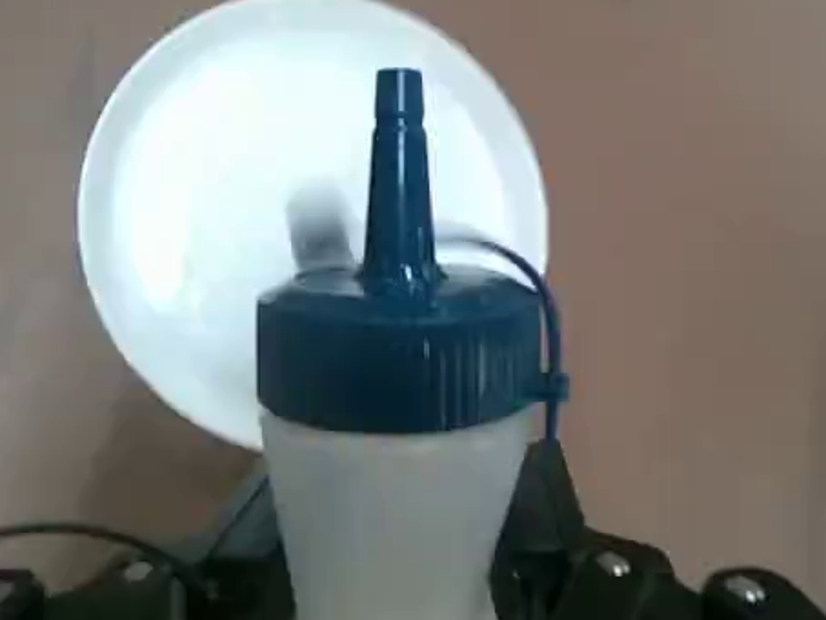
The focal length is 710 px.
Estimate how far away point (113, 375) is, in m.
0.256
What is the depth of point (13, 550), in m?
0.237
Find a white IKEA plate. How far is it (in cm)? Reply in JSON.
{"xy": [242, 119], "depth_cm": 28.2}
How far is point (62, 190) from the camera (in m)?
0.257
